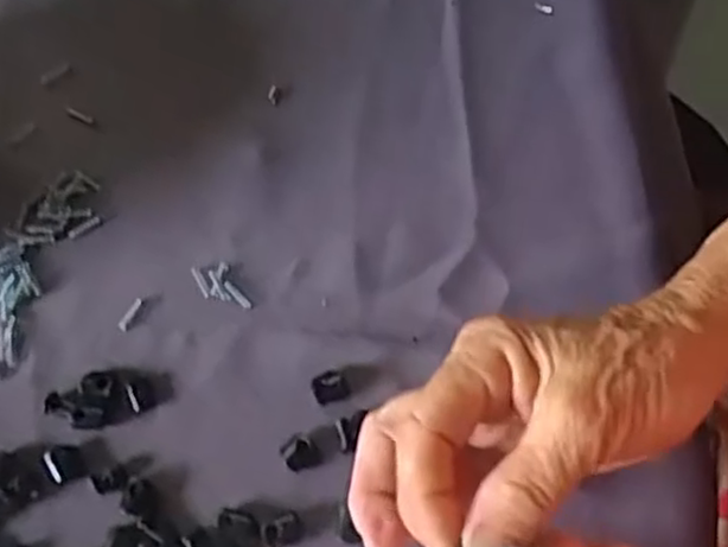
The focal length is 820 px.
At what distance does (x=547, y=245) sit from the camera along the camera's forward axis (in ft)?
1.222

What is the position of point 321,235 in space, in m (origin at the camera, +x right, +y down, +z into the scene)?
(-0.020, -0.018, 0.388)

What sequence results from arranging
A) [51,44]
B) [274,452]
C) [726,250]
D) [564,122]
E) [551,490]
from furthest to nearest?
[51,44]
[564,122]
[274,452]
[726,250]
[551,490]

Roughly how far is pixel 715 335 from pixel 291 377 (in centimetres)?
17.6

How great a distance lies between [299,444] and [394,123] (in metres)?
0.163

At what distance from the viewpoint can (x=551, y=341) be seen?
0.271 meters

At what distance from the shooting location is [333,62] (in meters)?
0.420

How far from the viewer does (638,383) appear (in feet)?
0.851

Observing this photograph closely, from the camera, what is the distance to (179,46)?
0.425 m

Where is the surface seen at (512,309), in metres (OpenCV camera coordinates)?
(0.067, 0.016, 0.366)

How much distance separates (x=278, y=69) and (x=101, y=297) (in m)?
0.143

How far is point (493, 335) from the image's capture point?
0.905 feet

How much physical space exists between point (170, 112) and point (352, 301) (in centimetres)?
13.9

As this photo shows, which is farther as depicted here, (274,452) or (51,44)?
(51,44)

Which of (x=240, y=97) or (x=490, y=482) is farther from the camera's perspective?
(x=240, y=97)

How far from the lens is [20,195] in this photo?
0.404 metres

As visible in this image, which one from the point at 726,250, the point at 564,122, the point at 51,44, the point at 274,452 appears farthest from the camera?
the point at 51,44

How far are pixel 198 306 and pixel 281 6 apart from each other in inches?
6.69

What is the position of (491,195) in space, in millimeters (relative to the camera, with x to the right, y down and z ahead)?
(60, -37, 386)

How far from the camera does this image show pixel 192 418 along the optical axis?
36.0cm

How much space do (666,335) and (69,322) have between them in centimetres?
26.0

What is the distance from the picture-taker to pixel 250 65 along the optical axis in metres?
0.420

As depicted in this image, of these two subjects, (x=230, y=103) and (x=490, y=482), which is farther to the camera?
(x=230, y=103)
